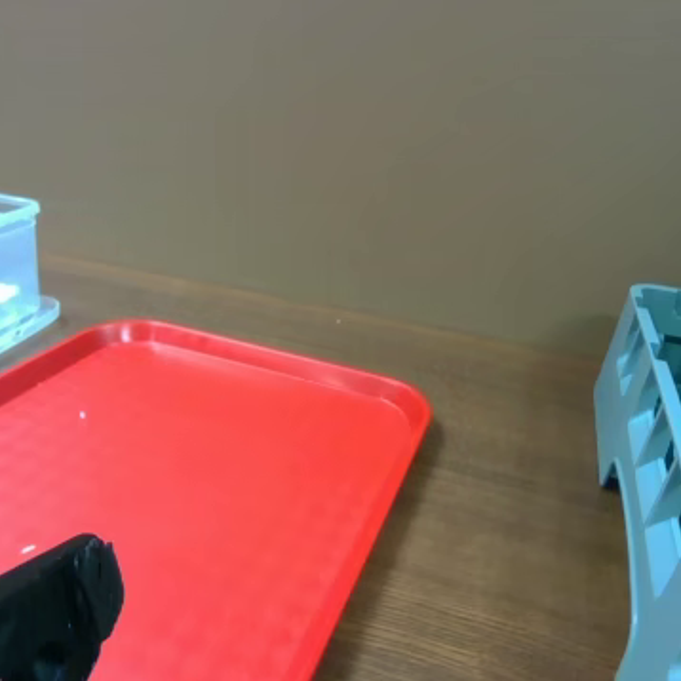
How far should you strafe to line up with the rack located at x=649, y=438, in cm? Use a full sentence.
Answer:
Lining my fingers up with the rack located at x=649, y=438 takes a sideways move of 13.8 cm to the right.
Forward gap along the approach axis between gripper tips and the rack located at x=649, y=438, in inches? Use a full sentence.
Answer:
Ignoring sideways offset, the rack located at x=649, y=438 is ahead of the fingertips along the tool axis by 8.9 in.
